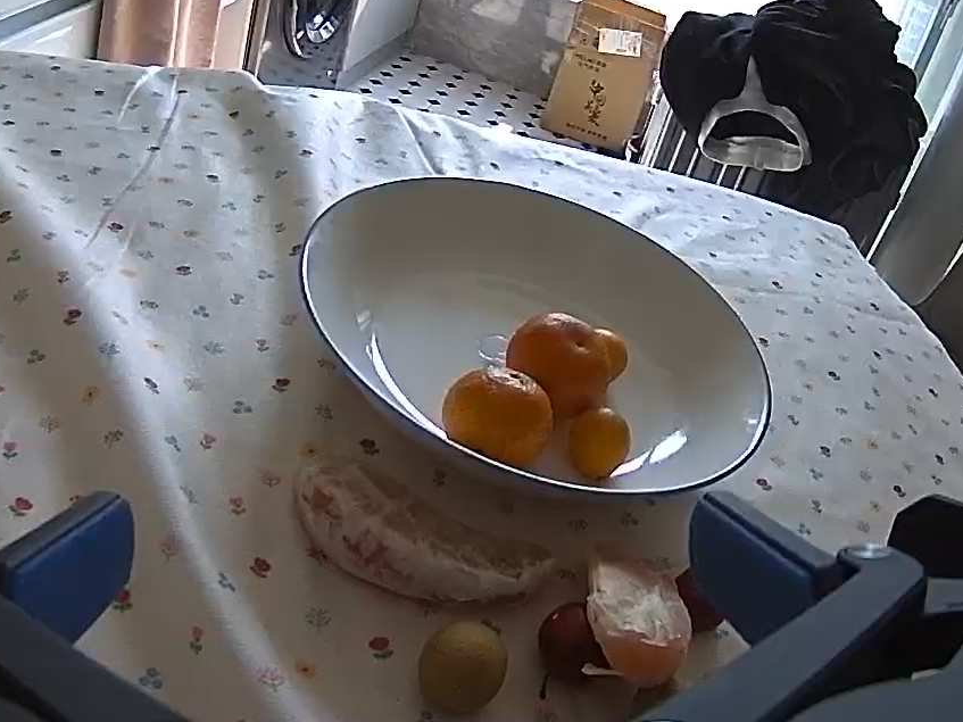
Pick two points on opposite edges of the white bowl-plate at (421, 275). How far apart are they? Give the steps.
True size ~ 20.1 cm
Edge pixels: (311, 228), (753, 450)
Size in pixels = sqrt((753 - 311)**2 + (450 - 228)**2) = 495 px
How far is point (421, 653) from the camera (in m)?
0.24
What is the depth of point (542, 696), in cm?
24.0
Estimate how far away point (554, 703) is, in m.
0.24
